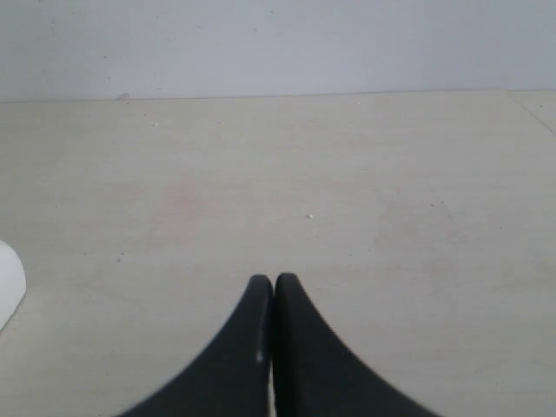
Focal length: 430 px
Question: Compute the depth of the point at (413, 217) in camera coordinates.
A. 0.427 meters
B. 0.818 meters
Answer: A

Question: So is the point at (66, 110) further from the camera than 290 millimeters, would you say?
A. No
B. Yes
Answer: B

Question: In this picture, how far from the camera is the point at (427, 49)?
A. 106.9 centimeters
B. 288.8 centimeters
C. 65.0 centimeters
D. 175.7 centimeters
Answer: C

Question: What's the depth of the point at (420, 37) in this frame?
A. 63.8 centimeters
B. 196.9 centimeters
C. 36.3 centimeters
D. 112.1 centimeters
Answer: A

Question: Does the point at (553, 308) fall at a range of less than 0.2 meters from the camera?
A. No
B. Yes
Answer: A

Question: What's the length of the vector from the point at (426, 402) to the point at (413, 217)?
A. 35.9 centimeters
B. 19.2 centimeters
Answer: B

